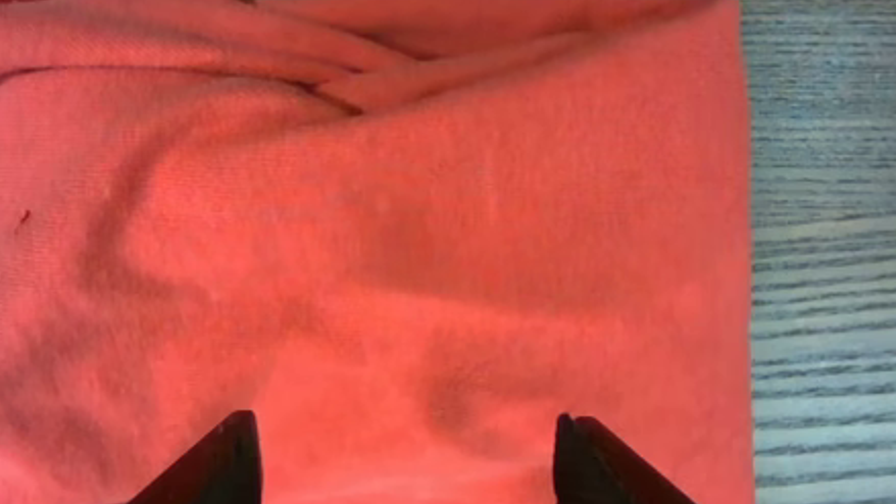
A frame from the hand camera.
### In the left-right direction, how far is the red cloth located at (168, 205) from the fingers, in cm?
left 5.2

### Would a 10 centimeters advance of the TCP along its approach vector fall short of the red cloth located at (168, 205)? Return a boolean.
false

